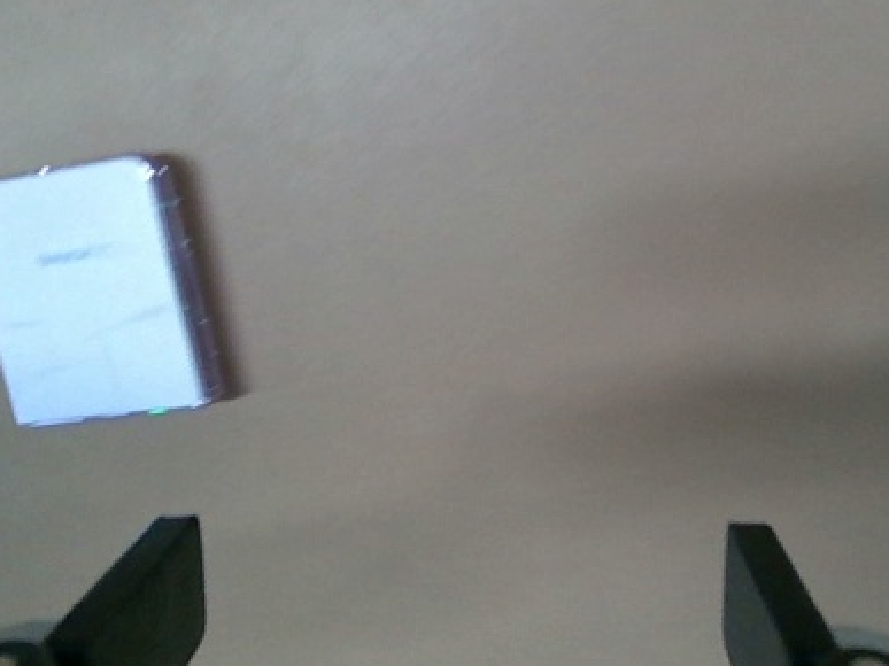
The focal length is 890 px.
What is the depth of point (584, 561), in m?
0.298
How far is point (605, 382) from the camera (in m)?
0.288
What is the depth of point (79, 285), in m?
0.293
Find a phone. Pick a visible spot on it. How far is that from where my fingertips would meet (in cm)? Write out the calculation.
Where the fingertips would meet: at (473, 545), depth ≈ 16.4 cm
Phone: at (88, 290), depth ≈ 29.3 cm
Ahead = object depth - fingertip depth = 29.3 - 16.4 = 12.9 cm
Right of the fingertips ≈ -13.6 cm
Down from the fingertips ≈ -3.7 cm
Distance = √(ahead² + right² + down²) = √(12.9² + (-13.6)² + (-3.7)²) = 19.1 cm
